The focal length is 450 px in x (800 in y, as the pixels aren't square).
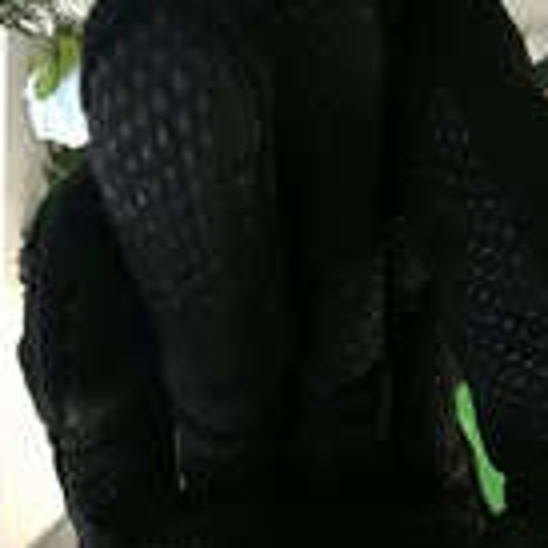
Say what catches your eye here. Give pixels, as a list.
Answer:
- white flower (58, 110)

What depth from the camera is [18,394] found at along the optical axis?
9.812 feet

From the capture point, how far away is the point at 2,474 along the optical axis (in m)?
2.904

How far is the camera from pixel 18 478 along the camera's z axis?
299.8 centimetres

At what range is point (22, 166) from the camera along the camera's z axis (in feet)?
9.416

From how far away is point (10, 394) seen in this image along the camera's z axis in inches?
115.86
